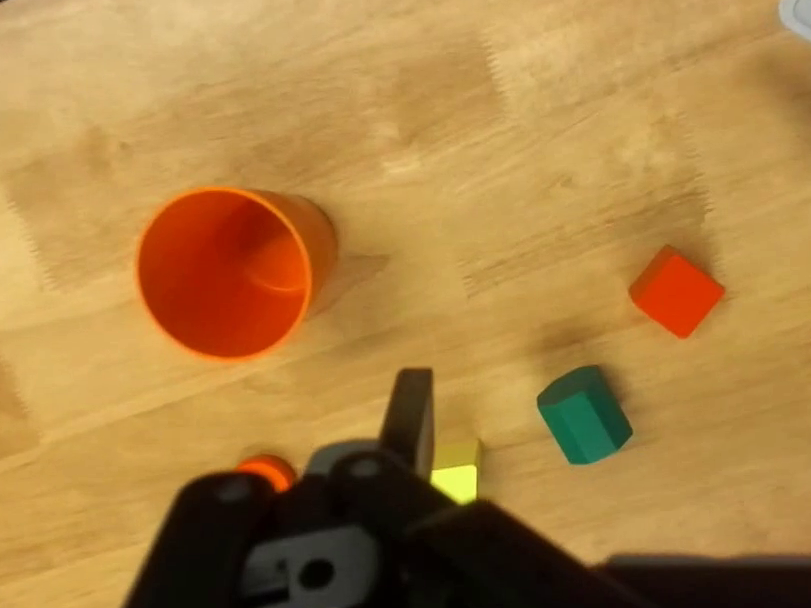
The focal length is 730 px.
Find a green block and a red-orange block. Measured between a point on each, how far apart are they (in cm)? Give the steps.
Green block: at (587, 416), depth: about 36.8 cm
Red-orange block: at (678, 291), depth: about 35.9 cm
Gap across the image: about 7.6 cm
Depth gap = 36.8 - 35.9 = 0.9 cm
Total distance = sqrt(gap across the image^2 + depth gap^2) = sqrt(7.6^2 + 0.9^2) = 7.7 cm
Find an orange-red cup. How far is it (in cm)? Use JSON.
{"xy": [317, 237], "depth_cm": 34.1}
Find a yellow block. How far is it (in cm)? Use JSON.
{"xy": [455, 469], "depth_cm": 38.2}
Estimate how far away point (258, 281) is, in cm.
39.3
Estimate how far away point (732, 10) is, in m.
0.35
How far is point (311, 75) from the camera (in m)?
0.37
